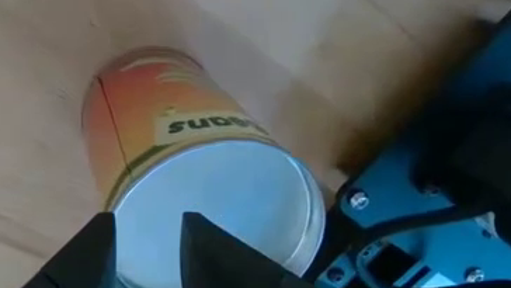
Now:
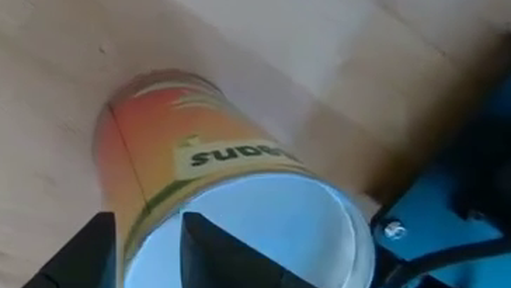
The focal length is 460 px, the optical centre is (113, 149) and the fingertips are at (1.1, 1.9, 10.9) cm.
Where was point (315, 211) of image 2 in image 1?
[275, 177]
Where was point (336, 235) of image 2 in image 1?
[293, 199]
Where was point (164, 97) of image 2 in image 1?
[149, 71]
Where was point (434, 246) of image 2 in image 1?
[391, 214]
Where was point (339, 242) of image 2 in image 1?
[296, 206]
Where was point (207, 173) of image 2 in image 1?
[181, 139]
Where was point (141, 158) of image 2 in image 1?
[124, 125]
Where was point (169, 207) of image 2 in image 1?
[146, 168]
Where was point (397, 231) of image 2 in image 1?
[361, 201]
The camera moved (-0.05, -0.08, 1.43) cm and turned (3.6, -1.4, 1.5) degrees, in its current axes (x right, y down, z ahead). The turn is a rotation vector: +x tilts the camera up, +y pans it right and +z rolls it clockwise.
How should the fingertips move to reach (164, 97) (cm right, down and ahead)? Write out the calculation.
In image 1: (149, 71)
Lens distortion: small
Corrected for the turn = (149, 71) rotated by (-3.6, 1.4, -1.5) degrees = (158, 99)
Parallax in x = 158 − 164 = -6 px, too small to triangulate
Estimated depth ≈ 17.0 cm
Right of the camera = (x − centre x) × depth ÷ focal length = (164 − 113) × 17.0 ÷ 460 = 1.9 cm
Down from the camera = (y − centre y) × depth ÷ focal length = (97 − 149) × 17.0 ÷ 460 = -1.9 cm
From the fingertips = (right, down, depth) − fingertips = (1.9, -1.9, 17.0) − (1.1, 1.9, 10.9) = (0.8, -3.8, 6.1) cm
If I closed now, would that point be between the fingertips? no
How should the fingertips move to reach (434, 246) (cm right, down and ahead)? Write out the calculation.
In image 1: (391, 214)
Lens distortion: small
Corrected for the turn = (391, 214) rotated by (-3.6, 1.4, -1.5) degrees = (412, 237)
Parallax in x = 412 − 434 = -22 px
Pixels from centre = 412 − 113 = 299 px
Depth = (focal length × move right − pixels from centre × move ahead) ÷ parallax = (460 × (-0.05) − 299 × 1.43) ÷ (-22) = (-23 − 427.57) ÷ (-22) = -450.57 ÷ (-22) = 20.5 cm
Right of the camera ≈ 14.5 cm
Down from the camera ≈ 4.4 cm
From the fingertips = (right, down, depth) − fingertips = (14.5, 4.4, 20.5) − (1.1, 1.9, 10.9) = (13.4, 2.5, 9.6) cm
If I closed now, would that point be between the fingertips? no
